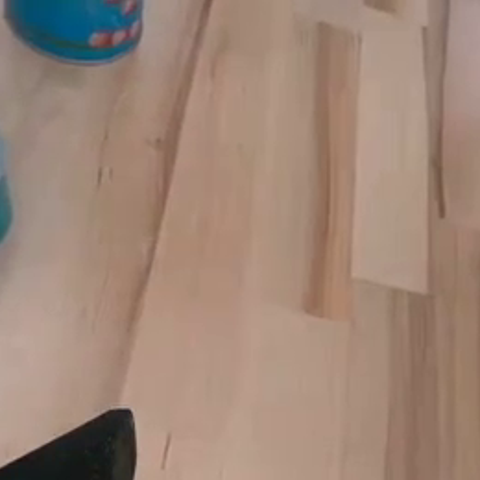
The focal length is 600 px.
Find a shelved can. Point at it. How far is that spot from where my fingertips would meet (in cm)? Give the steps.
Where the fingertips would meet: at (346, 431), depth: about 10.9 cm
Shelved can: at (80, 26), depth: about 28.0 cm
Forward = object depth - fingertip depth = 28.0 - 10.9 = 17.1 cm
Right of the fingertips: about -10.8 cm
Down from the fingertips: about -16.1 cm
Distance = sqrt(forward^2 + right^2 + down^2) = sqrt(17.1^2 + (-10.8)^2 + (-16.1)^2) = 25.9 cm
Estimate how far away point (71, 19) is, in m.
0.28
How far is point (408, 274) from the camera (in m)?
0.30
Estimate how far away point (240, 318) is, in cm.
26.6
